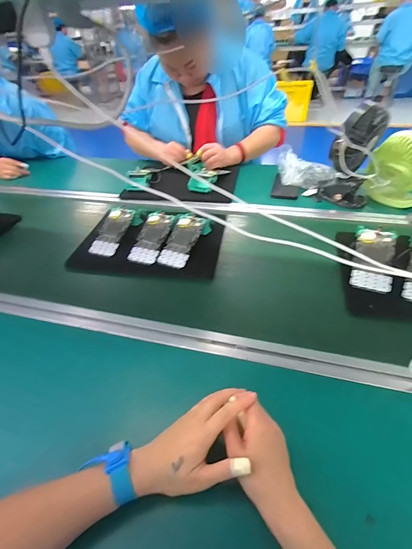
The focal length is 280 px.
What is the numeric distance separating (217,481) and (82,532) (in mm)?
153

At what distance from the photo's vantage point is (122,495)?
0.310m

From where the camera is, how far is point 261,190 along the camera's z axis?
0.949 metres

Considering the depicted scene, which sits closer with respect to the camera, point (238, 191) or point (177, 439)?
point (177, 439)

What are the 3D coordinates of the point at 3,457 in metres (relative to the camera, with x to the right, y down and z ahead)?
(-0.612, 0.551, 0.866)

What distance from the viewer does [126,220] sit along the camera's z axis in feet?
2.377

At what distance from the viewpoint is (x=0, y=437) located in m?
0.828

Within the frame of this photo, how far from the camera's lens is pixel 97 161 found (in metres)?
1.209

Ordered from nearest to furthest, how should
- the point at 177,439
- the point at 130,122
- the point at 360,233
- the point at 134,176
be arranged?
the point at 177,439
the point at 360,233
the point at 134,176
the point at 130,122

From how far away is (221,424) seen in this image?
333 mm

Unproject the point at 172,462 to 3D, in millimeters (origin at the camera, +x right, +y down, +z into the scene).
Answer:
(-37, 209, 318)

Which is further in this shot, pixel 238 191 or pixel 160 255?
pixel 238 191

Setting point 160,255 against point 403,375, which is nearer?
point 403,375

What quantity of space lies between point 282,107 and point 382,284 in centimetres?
76.7

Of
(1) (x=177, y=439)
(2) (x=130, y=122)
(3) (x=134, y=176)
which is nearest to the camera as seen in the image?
(1) (x=177, y=439)

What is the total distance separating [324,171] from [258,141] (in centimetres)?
30.1

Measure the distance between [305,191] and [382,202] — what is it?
211mm

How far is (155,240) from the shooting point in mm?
669

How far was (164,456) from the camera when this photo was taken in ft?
1.075

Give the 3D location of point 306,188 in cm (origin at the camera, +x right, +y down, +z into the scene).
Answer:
(31.0, -26.4, 86.1)

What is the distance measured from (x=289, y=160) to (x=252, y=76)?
15.15 inches

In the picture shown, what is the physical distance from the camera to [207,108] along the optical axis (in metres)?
0.968

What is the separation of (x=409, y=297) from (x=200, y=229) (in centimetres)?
43.8
